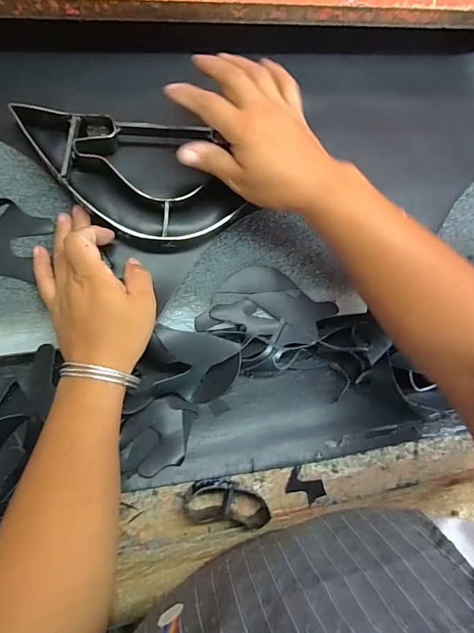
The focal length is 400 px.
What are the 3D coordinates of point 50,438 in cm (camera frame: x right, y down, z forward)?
(-14.3, 9.3, 29.9)

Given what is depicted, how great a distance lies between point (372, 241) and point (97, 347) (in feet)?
0.763

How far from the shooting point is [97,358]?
1.017ft

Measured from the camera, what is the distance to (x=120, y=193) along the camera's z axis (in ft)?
1.232

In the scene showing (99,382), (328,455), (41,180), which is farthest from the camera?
(328,455)

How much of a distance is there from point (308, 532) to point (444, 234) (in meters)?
0.352

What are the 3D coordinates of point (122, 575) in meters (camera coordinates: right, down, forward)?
(-0.099, 0.222, 0.344)

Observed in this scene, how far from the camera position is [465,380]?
31.5 cm

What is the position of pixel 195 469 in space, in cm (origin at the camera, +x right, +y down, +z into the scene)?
(-4.1, 14.8, 38.9)

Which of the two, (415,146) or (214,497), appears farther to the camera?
(415,146)

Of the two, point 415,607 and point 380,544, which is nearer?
point 415,607

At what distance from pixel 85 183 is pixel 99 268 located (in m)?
0.107

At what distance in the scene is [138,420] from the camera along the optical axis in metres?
0.392

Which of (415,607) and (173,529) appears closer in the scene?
(415,607)

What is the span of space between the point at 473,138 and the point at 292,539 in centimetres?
46.2

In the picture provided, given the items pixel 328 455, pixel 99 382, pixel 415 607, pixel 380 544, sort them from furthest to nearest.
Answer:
pixel 328 455 → pixel 99 382 → pixel 380 544 → pixel 415 607

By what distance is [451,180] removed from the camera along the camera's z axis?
1.514 feet

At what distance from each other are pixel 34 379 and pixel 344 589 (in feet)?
0.969

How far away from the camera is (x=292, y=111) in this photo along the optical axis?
0.331m

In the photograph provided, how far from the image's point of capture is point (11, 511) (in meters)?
0.285

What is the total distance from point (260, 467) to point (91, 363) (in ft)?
0.655

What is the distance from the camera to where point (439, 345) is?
1.037ft

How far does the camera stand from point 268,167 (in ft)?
1.040
